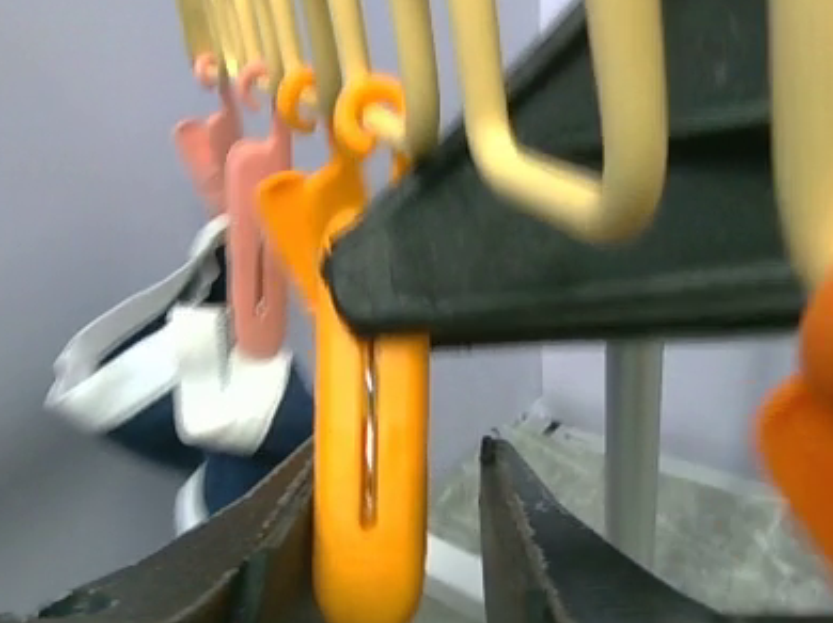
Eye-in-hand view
measured fingertip distance to the orange clip at (370,382) (cm) ... 3.8
